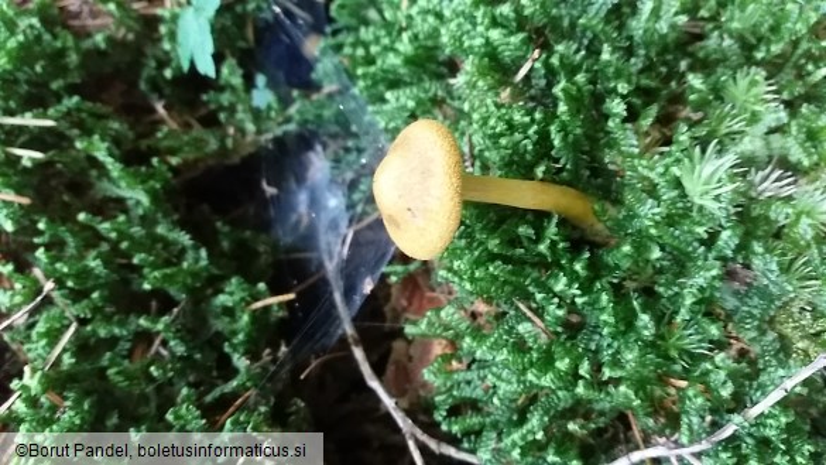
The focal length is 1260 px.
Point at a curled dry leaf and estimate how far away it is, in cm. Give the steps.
Position in the image: (414, 368)
Edge pixels: (391, 393), (439, 339)
Apparent size = √((439 − 391)² + (393 − 339)²) = 72 px
Actual size ≈ 2.2 cm
Distance from the camera = focal length × actual size ÷ apparent size = 1260 × 2.2 ÷ 72 = 38.5 cm
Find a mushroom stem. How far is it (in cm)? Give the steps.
Position in the image: (534, 198)
Edge pixels: (462, 180), (605, 226)
Apparent size = √((605 − 462)² + (226 − 180)²) = 150 px
Actual size ≈ 3.8 cm
Distance from the camera = focal length × actual size ÷ apparent size = 1260 × 3.8 ÷ 150 = 31.9 cm
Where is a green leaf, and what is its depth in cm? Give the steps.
Position in the image: (196, 40)
Edge pixels: (194, 7), (202, 74)
Apparent size = √((202 − 194)² + (74 − 7)²) = 67 px
Actual size ≈ 1.9 cm
Distance from the camera = focal length × actual size ÷ apparent size = 1260 × 1.9 ÷ 67 = 35.7 cm
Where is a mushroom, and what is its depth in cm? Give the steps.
Position in the image: (444, 187)
Edge pixels: (373, 181), (590, 209)
Apparent size = √((590 − 373)² + (209 − 181)²) = 219 px
Actual size ≈ 5.3 cm
Distance from the camera = focal length × actual size ÷ apparent size = 1260 × 5.3 ÷ 219 = 30.5 cm
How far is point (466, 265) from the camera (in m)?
0.327
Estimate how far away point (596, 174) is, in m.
0.337
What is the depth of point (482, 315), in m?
0.349
